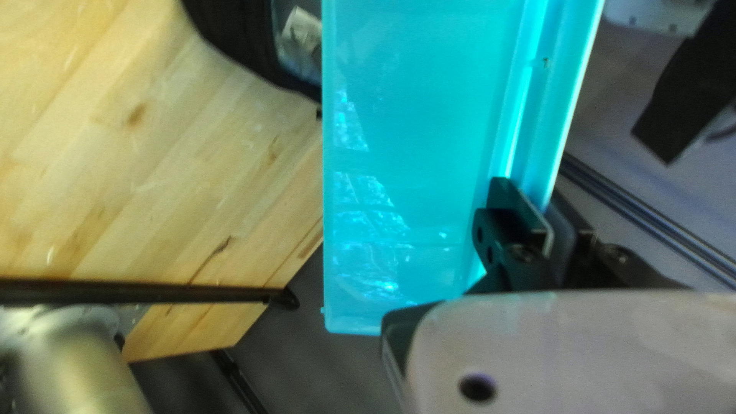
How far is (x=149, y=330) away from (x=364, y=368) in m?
0.454

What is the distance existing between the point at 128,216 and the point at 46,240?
2.79 inches

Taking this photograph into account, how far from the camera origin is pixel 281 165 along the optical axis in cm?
54.7

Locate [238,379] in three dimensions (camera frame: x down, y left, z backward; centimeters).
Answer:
(41.5, 28.8, -93.2)

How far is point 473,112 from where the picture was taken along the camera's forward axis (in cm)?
14.2

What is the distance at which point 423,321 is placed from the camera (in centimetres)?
7.8

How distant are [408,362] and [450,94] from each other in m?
0.096

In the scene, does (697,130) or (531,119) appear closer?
(531,119)

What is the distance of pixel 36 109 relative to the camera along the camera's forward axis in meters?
0.304

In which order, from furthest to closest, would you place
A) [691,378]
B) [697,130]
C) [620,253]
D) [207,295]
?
[207,295], [697,130], [620,253], [691,378]

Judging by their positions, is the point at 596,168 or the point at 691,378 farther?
the point at 596,168

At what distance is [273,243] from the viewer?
658mm

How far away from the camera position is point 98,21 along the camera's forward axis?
296mm

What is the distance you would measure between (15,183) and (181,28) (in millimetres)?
185

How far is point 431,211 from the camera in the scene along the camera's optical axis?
0.519 feet

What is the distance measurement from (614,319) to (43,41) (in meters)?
0.363

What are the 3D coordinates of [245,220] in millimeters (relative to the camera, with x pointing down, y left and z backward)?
(29, 165, -569)

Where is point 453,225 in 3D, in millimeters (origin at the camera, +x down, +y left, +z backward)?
(10, -36, -161)

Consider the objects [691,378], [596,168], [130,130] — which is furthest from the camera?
[596,168]

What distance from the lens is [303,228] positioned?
0.693 m

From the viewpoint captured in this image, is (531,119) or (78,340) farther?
(78,340)

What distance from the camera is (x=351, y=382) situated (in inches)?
34.02
